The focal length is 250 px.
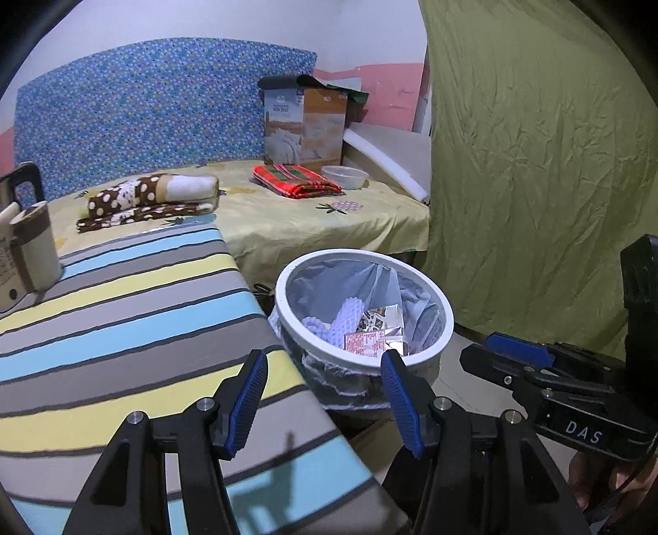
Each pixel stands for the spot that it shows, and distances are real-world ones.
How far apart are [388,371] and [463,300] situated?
1058mm

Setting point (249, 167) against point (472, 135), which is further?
point (249, 167)

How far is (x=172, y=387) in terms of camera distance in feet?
0.606

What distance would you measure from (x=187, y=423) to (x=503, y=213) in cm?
109.0

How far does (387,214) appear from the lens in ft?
2.907

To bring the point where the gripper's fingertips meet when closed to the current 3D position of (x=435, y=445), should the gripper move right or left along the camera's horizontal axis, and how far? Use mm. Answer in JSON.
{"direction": "right", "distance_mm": 33}

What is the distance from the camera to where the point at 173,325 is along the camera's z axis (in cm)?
24.3

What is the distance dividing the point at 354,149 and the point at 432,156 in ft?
1.655

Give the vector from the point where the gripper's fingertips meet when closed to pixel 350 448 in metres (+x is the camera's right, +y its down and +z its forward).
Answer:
(0.019, 0.093, 0.044)

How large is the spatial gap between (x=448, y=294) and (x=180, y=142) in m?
1.586

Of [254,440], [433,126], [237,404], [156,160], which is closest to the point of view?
[237,404]

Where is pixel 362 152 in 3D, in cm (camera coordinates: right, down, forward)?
(19.5, -73.1, 120.8)

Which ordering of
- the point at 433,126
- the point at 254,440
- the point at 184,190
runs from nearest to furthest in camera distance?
1. the point at 254,440
2. the point at 184,190
3. the point at 433,126

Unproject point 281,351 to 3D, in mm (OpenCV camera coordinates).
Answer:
(-44, 62, 246)

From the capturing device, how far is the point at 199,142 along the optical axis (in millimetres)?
1135

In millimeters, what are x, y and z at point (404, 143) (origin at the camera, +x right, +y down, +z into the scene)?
(372, -695, 1033)

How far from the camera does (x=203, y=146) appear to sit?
3.832ft

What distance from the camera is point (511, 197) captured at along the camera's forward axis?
74.0 centimetres

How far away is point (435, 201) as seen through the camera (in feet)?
3.199

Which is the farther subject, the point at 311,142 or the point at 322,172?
the point at 322,172

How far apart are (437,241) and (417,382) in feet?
3.453

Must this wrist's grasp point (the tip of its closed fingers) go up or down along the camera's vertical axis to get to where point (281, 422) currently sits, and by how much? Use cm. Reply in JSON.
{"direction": "down", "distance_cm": 7.3}

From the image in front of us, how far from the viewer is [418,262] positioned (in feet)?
3.566

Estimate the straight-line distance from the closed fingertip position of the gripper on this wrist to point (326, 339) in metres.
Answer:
0.164

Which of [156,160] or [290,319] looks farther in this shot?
[156,160]

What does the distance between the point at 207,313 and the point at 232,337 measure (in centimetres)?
5.0

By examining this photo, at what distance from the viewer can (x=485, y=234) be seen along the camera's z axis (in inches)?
33.99
